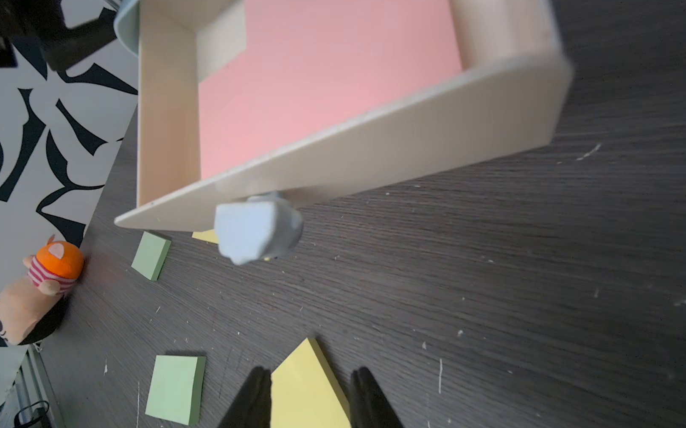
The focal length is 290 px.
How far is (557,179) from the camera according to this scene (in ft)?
0.550

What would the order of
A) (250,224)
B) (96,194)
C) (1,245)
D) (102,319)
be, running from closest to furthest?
(250,224), (102,319), (1,245), (96,194)

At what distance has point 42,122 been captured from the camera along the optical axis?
531 millimetres

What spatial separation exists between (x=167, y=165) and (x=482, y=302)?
18.7cm

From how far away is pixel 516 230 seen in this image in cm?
17.0

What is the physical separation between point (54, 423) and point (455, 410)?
0.581 m

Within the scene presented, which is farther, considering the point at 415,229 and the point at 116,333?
the point at 116,333

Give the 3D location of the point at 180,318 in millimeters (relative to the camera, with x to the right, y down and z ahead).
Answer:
(-185, 111, 305)

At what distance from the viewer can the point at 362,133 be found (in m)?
0.067

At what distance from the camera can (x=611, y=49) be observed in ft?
0.575

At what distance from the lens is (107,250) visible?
1.556ft

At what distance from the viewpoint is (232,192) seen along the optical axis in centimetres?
9.5

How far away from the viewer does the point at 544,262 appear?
15.9cm

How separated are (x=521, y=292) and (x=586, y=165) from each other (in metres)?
0.071

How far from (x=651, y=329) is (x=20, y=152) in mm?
877

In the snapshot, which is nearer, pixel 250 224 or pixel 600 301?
pixel 250 224

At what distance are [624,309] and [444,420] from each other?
3.80 inches

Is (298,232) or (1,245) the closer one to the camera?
(298,232)

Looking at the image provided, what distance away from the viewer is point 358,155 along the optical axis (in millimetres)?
77

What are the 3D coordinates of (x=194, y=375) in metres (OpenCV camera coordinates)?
(-0.141, 0.143, 0.254)

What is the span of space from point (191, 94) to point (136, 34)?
0.122 ft

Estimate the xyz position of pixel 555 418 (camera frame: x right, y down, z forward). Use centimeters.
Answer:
(9.5, 8.6, 13.8)

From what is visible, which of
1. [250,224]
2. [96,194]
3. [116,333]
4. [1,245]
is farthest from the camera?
[96,194]
